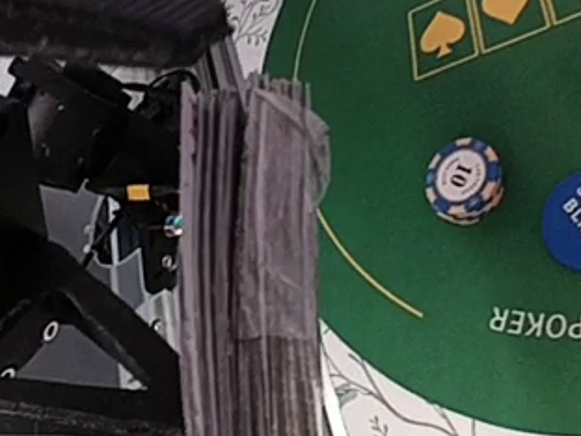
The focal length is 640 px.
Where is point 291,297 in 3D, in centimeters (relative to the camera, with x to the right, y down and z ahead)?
(0.0, 1.0, 8.3)

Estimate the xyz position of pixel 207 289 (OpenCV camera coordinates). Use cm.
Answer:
(-1.1, 0.9, 8.3)

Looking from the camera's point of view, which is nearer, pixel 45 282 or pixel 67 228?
pixel 45 282

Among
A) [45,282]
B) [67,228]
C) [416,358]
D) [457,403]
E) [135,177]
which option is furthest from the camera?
[67,228]

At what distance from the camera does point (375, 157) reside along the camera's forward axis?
36.7 centimetres

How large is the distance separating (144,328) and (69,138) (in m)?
0.272

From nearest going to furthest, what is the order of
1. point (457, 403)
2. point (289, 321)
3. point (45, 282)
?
1. point (289, 321)
2. point (45, 282)
3. point (457, 403)

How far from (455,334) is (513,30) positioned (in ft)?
0.557

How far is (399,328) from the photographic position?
31.7 cm

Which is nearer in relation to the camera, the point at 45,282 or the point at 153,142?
the point at 45,282

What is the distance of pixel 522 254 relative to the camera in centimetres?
28.6

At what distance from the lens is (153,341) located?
158 mm

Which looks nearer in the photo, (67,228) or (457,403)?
(457,403)

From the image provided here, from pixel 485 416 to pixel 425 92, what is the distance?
0.610 feet

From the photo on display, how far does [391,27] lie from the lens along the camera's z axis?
0.396 m

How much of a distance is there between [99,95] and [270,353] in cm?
35.7

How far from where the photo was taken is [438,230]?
0.323 meters

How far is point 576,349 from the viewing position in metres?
0.253

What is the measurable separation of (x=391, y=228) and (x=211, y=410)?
0.897 feet

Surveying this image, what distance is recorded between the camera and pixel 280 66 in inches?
18.05

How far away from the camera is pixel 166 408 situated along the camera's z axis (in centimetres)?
14.2

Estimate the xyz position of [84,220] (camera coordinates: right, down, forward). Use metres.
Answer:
(-0.190, 0.004, 0.566)
